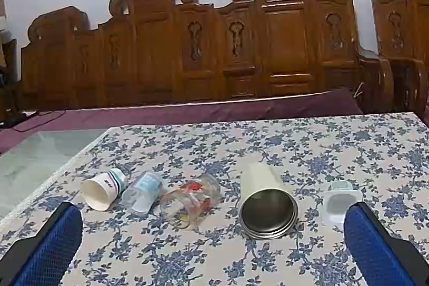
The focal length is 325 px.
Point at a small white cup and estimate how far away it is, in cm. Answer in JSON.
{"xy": [340, 202], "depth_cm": 51.3}
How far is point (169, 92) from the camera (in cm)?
172.5
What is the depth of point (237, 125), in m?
0.96
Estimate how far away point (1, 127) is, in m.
1.67
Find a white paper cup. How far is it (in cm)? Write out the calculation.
Location: (103, 189)
Opposite edges: (97, 173), (112, 205)
Size in pixels = sqrt((112 - 97)^2 + (205 - 173)^2) = 35 px
Actual size ≈ 6.9 cm
Distance = focal length * actual size / size in pixels = 325 * 6.9 / 35 = 64.1 cm
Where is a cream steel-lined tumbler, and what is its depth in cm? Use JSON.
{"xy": [266, 202], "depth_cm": 50.0}
